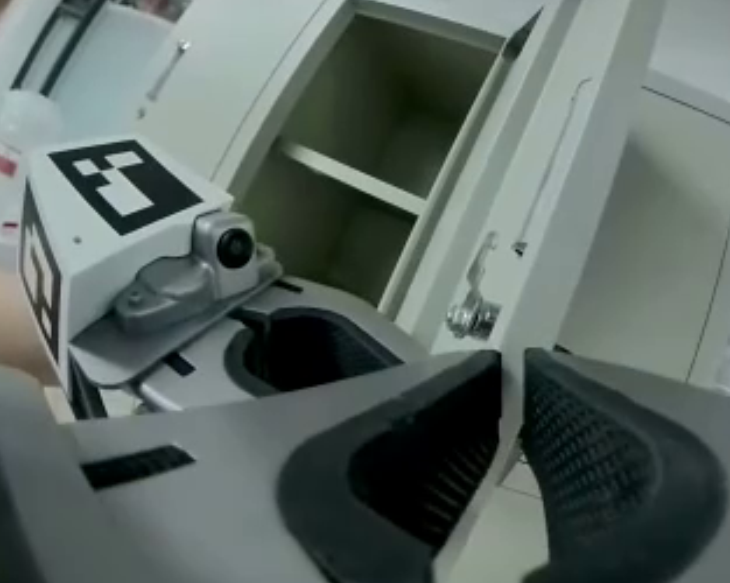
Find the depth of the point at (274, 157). ~480 millimetres
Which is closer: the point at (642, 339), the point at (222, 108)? the point at (642, 339)
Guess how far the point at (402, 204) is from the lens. ~393 millimetres
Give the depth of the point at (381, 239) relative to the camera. ~791 millimetres
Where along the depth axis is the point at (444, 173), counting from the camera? ~334 millimetres
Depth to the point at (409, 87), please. ~618 millimetres
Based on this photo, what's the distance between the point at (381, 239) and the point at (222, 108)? ~428 millimetres
